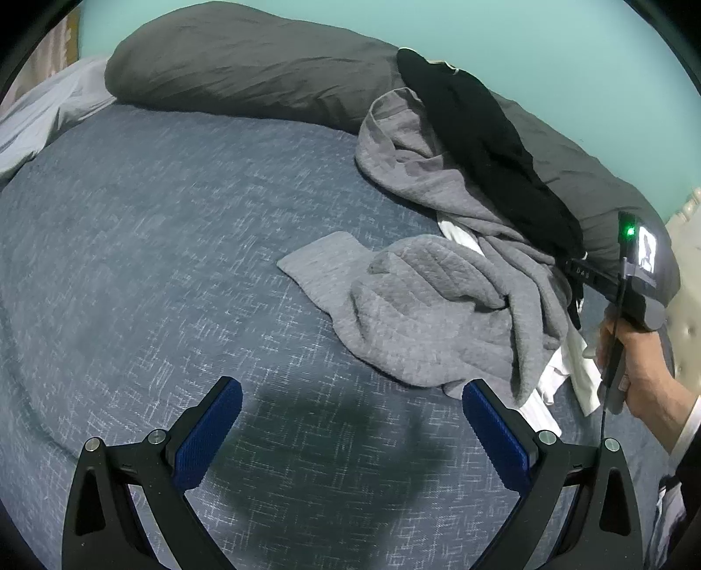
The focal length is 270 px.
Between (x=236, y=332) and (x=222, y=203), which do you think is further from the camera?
(x=222, y=203)

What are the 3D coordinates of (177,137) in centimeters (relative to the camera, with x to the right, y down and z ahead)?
(-30.1, -27.3, 33.1)

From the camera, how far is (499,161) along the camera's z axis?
328 millimetres

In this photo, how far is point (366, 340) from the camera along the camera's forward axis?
213 mm

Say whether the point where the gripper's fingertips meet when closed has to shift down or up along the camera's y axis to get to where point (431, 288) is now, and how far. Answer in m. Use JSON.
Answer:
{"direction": "up", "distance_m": 0.040}

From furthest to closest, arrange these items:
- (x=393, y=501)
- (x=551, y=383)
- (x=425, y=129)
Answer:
(x=425, y=129) > (x=551, y=383) > (x=393, y=501)

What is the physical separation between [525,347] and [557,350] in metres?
0.113

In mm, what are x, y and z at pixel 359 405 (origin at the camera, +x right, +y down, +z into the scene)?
(7, 87, 199)

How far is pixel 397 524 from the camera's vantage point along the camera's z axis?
15.0 cm

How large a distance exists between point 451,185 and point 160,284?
36.8cm

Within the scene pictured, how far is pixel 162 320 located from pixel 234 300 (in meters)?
0.070

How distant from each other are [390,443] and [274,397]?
0.097 m

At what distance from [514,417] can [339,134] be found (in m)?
0.480

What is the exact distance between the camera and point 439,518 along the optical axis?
0.157 meters

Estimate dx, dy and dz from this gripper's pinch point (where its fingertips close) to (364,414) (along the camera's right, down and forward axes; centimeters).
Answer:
(1.1, 5.8, 6.6)

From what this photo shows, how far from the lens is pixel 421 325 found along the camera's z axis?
0.220 m

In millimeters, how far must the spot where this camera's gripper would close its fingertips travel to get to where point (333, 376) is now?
84

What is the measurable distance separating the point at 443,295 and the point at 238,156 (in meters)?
0.339

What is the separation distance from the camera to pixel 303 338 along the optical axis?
0.220 metres

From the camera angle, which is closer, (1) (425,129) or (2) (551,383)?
(2) (551,383)

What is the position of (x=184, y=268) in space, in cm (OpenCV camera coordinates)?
(-16.2, -2.6, 22.3)

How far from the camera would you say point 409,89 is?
34.8 cm

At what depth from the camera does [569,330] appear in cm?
31.8

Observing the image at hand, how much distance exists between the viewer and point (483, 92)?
0.340 m

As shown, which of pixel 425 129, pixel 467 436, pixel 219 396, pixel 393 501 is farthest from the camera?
pixel 425 129

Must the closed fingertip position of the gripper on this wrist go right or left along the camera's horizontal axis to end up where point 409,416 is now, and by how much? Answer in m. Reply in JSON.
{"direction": "right", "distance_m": 0.048}
